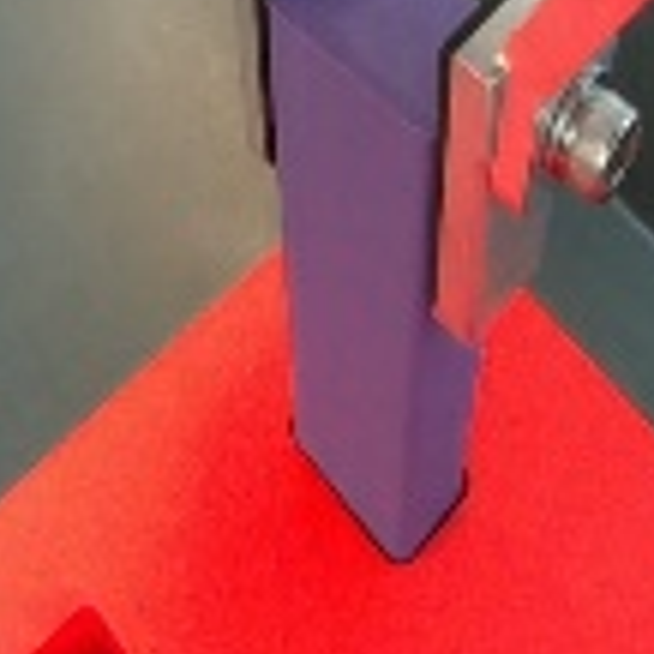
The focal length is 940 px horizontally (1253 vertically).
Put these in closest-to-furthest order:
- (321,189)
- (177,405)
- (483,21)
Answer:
(483,21), (321,189), (177,405)

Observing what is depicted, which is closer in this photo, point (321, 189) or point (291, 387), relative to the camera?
point (321, 189)

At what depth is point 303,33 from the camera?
0.13m

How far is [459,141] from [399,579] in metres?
0.09

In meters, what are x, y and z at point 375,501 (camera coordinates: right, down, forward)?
(0.009, 0.026, 0.182)

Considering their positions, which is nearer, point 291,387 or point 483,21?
point 483,21

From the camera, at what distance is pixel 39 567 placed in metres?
0.18

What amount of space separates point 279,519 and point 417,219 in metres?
0.07

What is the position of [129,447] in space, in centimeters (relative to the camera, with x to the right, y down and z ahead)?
(-4.2, 1.9, 19.7)

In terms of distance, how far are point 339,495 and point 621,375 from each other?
114 millimetres

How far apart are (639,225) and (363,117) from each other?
18.9 cm

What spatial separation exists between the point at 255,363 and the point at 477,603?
0.203 ft

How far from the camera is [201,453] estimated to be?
0.647 ft

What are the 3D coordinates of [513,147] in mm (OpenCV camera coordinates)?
(23, -16, 115)

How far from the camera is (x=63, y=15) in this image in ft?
1.05

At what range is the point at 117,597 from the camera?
18.3 centimetres

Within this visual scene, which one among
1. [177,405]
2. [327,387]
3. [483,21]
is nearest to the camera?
[483,21]

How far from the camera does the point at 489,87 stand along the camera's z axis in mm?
112

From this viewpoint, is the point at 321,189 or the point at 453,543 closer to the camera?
the point at 321,189

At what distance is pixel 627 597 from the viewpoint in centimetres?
18.8

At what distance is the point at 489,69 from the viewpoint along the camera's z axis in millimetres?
113

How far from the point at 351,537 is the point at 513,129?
0.09 m

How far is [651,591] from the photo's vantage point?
0.19 metres
